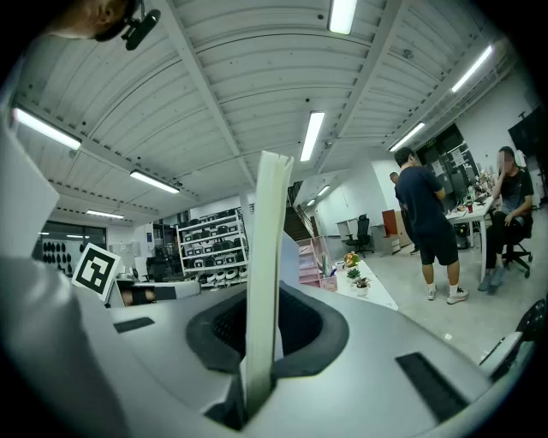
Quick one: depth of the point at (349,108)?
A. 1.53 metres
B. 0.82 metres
A. 1.53 metres
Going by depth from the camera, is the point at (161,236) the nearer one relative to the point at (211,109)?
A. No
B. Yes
A. No
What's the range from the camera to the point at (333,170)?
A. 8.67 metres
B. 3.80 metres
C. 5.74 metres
B. 3.80 metres
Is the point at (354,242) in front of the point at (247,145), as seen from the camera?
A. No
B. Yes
A. No
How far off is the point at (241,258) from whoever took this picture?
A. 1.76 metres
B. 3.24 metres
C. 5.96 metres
B. 3.24 metres
